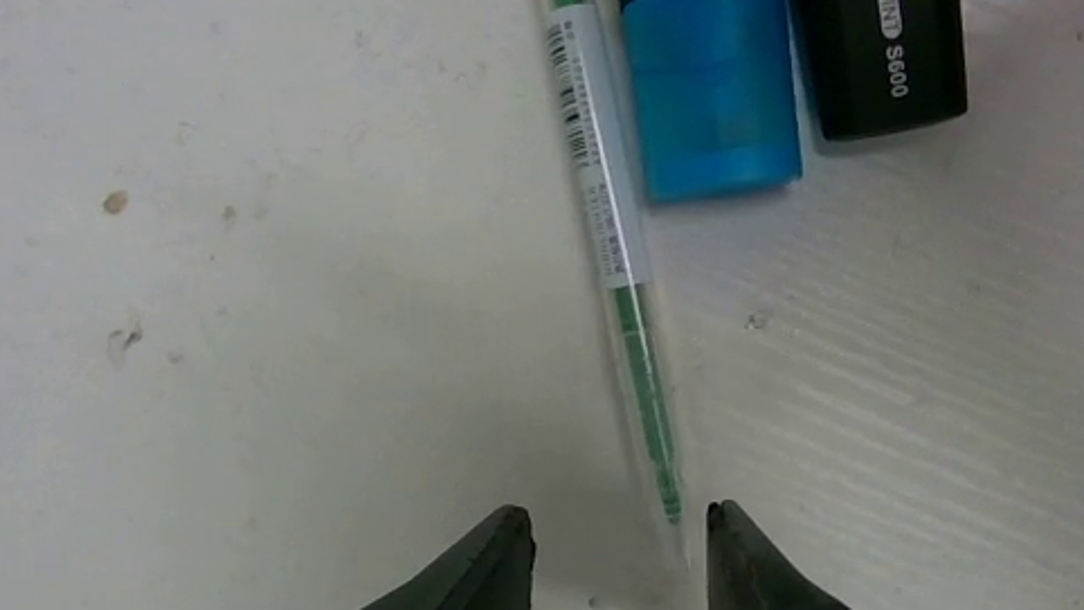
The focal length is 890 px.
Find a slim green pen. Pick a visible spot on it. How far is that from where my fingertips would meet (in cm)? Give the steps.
Where the fingertips would meet: at (618, 522), depth ≈ 14.9 cm
Slim green pen: at (583, 68), depth ≈ 15.5 cm
Ahead = object depth - fingertip depth = 15.5 - 14.9 = 0.6 cm
Right of the fingertips ≈ -0.6 cm
Down from the fingertips ≈ -7.8 cm
Total distance = sqrt(ahead^2 + right^2 + down^2) = sqrt(0.6^2 + (-0.6)^2 + (-7.8)^2) = 7.8 cm
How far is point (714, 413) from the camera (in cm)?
16.7
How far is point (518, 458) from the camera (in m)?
0.173
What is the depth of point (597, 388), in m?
0.169
